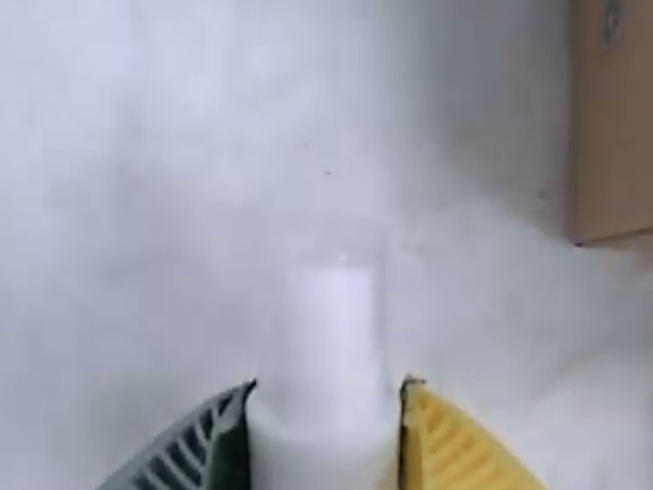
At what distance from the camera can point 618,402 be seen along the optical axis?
163 millimetres

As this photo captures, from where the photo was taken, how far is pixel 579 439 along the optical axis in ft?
0.53

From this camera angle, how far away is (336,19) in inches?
6.63

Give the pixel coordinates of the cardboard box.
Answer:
(630,87)

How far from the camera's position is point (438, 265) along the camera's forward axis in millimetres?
165

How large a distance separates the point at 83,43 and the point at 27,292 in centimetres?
5.4

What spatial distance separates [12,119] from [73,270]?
0.113 feet

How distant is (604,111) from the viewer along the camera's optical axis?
0.480 ft

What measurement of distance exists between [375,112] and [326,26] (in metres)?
0.02

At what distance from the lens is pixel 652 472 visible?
6.35 inches

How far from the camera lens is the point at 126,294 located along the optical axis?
163mm

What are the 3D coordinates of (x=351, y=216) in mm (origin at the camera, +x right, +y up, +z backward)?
(6, 6, -165)

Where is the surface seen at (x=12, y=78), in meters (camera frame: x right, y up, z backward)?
(-0.066, 0.035, -0.167)

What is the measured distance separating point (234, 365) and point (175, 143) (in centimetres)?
4.9

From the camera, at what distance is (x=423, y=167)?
16.6 cm
